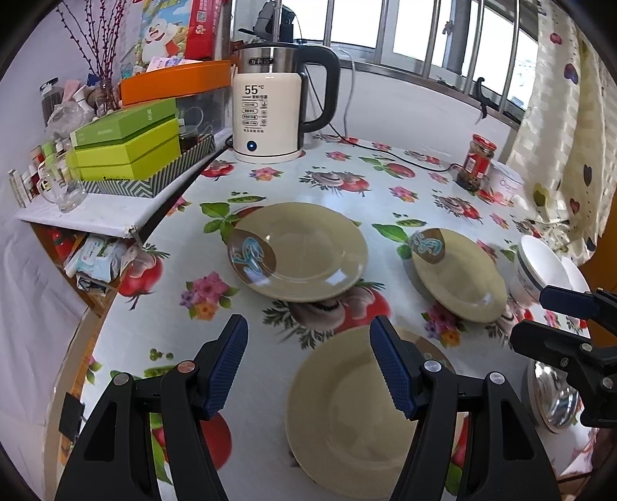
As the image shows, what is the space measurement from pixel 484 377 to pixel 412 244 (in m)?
0.18

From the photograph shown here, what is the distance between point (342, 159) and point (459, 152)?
1.392ft

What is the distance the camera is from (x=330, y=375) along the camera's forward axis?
0.17 m

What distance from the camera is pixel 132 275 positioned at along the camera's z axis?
0.22 meters

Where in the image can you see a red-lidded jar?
(477, 163)

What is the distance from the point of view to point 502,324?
211 mm

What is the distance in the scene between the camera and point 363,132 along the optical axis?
24.14 inches

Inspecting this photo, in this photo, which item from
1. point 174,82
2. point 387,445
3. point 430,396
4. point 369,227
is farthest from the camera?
point 174,82

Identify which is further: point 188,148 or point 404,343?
point 188,148

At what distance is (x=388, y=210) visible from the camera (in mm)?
348

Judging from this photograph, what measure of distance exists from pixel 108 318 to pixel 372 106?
2.357ft

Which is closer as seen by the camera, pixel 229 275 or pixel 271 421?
pixel 271 421

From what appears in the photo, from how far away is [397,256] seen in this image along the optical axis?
0.28 m

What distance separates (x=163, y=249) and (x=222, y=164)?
236mm

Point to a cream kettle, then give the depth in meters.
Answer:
(270, 115), 0.366 meters

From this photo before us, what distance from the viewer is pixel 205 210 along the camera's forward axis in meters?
0.31

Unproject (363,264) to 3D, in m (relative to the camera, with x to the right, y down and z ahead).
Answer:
(0.056, 0.015, 0.238)

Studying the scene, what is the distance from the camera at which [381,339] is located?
0.322 feet

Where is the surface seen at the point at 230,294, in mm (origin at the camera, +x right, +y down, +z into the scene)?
(-76, 43, 220)
